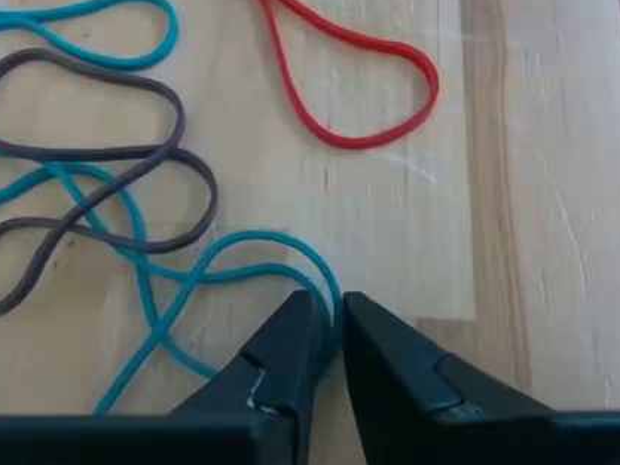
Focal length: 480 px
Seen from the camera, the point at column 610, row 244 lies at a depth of 4.5 in.
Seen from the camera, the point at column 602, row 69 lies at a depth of 5.1 in.
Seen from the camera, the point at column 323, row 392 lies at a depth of 4.2 in.
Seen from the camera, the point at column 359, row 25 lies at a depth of 5.4 in.
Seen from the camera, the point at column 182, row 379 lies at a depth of 4.2 in.
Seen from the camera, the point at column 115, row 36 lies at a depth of 5.6 in.
